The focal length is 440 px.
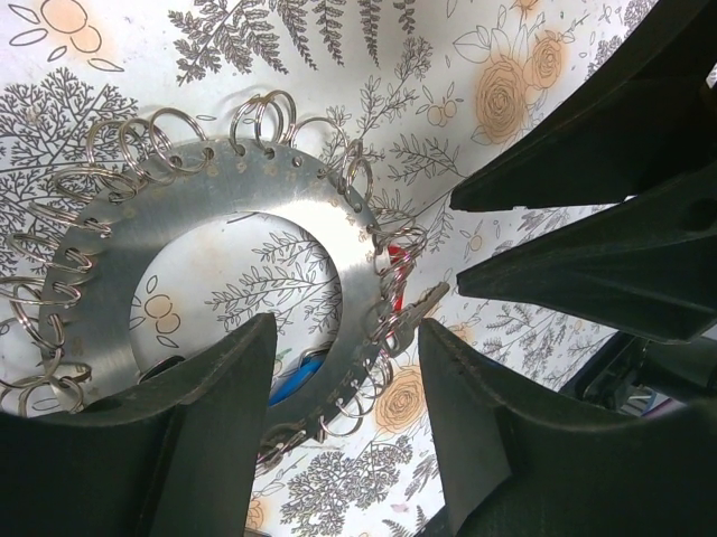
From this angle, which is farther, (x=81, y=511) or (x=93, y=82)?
(x=93, y=82)

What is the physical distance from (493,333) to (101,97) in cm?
24.2

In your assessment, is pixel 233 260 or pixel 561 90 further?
pixel 561 90

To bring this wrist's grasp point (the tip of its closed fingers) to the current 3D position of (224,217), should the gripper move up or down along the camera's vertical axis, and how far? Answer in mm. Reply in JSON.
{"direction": "up", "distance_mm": 39}

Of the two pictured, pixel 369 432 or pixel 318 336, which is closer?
pixel 318 336

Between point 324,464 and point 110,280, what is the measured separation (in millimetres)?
144

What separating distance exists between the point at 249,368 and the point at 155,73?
4.04 inches

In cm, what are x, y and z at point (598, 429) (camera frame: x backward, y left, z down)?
(-4.2, -2.4, 1.5)

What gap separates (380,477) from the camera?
0.843 ft

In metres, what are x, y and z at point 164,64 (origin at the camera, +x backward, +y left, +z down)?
(-0.144, 0.061, -0.069)

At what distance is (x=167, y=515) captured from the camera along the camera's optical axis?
68mm

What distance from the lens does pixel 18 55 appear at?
124 mm

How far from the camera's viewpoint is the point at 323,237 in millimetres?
189

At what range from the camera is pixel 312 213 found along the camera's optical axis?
18.2 centimetres

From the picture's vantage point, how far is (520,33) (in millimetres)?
227

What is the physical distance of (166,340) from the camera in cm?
16.8

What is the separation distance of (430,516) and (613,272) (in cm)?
22.8

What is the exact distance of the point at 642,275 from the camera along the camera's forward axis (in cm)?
14.0

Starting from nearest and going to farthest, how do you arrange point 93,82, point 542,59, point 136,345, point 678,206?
point 678,206 < point 93,82 < point 136,345 < point 542,59

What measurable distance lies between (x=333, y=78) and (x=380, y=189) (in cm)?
5.2

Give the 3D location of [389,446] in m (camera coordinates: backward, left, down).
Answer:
(-0.254, -0.023, 0.101)

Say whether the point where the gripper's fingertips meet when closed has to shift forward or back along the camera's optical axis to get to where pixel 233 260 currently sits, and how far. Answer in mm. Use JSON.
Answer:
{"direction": "forward", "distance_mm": 25}

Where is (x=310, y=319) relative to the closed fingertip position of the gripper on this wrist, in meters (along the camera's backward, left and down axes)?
(-0.052, 0.016, 0.003)

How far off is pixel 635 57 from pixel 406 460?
0.230 meters

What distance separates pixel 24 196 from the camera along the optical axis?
0.435 feet

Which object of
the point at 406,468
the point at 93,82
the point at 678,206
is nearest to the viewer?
the point at 678,206

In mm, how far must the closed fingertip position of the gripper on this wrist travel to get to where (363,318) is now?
60
